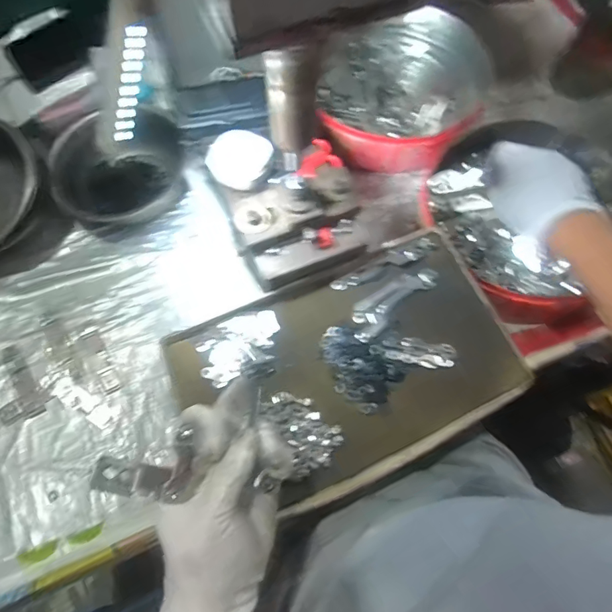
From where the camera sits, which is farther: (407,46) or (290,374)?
(407,46)

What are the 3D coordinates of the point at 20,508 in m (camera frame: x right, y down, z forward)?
(-0.281, 0.199, 0.458)

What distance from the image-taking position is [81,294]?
54.1cm

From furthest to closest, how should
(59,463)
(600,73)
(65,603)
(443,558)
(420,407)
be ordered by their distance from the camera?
(65,603) > (600,73) > (59,463) > (420,407) > (443,558)

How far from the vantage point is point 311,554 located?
1.486 ft

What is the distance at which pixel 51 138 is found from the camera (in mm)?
563

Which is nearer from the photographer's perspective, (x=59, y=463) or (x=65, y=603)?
(x=59, y=463)

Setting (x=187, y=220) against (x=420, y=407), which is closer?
(x=420, y=407)

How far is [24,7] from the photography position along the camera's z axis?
624 mm

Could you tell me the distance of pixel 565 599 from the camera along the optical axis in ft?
0.78

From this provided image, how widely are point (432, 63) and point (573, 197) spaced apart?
13.68 inches

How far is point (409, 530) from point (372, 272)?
0.780 ft

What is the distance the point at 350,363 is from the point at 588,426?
324 millimetres

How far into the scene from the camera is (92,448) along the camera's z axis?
1.565ft

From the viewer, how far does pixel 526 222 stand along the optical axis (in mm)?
477

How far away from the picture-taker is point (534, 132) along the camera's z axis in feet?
1.93

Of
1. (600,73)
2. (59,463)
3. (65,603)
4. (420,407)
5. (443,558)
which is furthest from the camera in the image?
(65,603)

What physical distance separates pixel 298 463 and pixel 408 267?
0.22 m

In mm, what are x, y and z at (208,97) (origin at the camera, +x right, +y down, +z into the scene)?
(-107, -229, 512)

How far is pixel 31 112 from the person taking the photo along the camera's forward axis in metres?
0.55

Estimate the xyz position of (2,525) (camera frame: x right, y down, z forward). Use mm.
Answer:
(-294, 212, 450)

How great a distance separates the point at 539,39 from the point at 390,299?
483 mm

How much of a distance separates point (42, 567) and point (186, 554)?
0.808 ft
